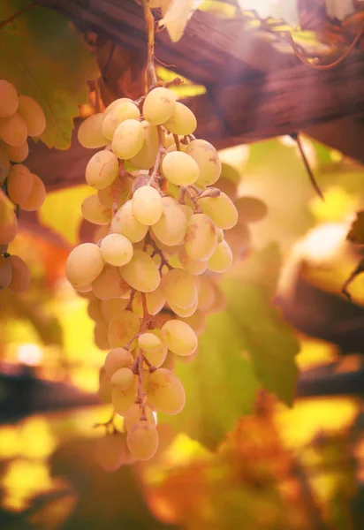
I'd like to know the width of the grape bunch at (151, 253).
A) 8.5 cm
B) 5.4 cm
A)
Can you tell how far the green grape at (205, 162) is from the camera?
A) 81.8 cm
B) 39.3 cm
B)
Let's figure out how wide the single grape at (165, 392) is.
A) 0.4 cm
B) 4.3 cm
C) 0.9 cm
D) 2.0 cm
D)
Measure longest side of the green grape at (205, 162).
2.4 cm
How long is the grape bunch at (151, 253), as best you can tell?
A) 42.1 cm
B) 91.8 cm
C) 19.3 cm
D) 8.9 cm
C)
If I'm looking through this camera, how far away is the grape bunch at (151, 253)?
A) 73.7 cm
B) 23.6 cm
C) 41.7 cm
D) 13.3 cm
C)
